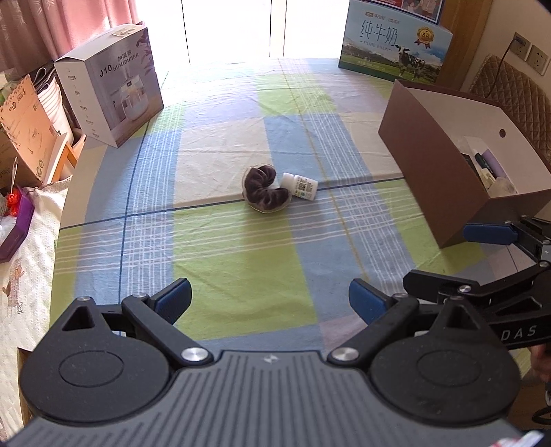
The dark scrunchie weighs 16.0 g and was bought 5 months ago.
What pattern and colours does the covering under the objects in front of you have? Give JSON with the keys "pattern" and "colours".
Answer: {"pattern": "large checks or plaid", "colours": ["green", "blue", "white"]}
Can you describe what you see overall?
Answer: I see a table with a dark scrunchie and a small white item lying near each other in the middle. A brown box with some things inside is on the right, a tall box with a picture on it is at the upper left, and another printed box or bag is at the back. My black gripper fingers are at the bottom and right of the view.
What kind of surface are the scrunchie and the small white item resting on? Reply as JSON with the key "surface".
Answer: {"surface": "table covered with a cloth"}
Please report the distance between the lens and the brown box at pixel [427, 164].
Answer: Its depth is about 0.298m.
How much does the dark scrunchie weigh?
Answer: The dark scrunchie weighs 16.0 g.
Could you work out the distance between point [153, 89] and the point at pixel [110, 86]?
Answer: Close to 0.101m.
